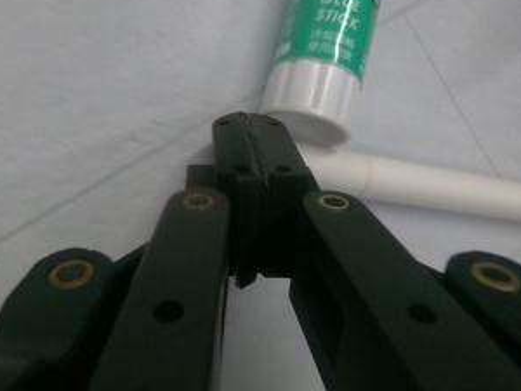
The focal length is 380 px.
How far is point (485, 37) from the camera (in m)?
0.136
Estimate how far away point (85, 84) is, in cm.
10.0
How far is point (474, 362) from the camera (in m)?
0.044
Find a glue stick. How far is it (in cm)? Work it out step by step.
Location: (315, 82)
Edge pixels: (279, 44), (363, 64)
Size in pixels = √((363 − 279)² + (64 − 44)²) = 86 px
Real size ≈ 2.4 cm
Depth = focal length × real size ÷ size in pixels = 380 × 2.4 ÷ 86 = 10.6 cm
